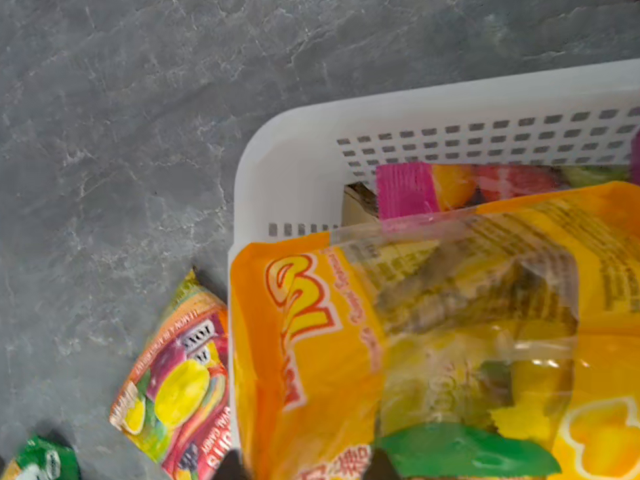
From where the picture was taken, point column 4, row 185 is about 39 cm away.
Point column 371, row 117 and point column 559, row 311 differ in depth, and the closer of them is point column 559, row 311.
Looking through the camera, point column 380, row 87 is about 30 cm away.
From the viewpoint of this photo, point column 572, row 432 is 11 cm away.
